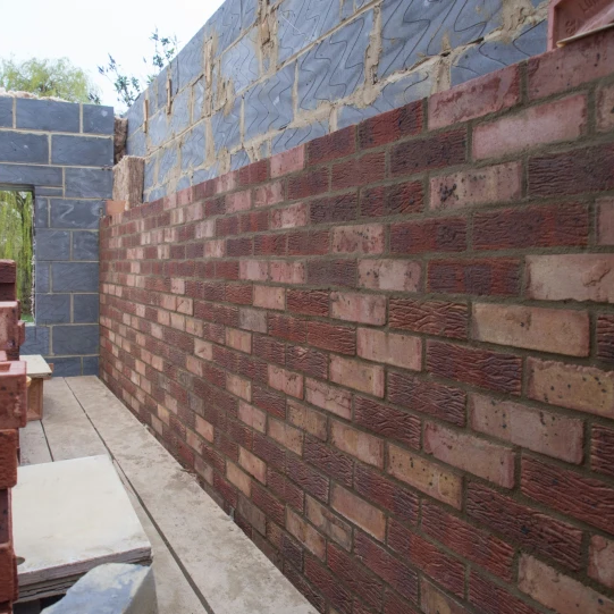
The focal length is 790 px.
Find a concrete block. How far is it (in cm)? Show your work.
Location: (335, 64)
Endpoints: (301, 107), (372, 13)
Size in the image = sqrt((372 - 301)^2 + (107 - 13)^2) = 118 px
Real size: about 27.6 cm
Distance = focal length * real size / size in the image = 790 * 27.6 / 118 = 184.8 cm
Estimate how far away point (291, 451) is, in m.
1.733
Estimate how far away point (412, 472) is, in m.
1.369
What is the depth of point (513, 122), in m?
1.197
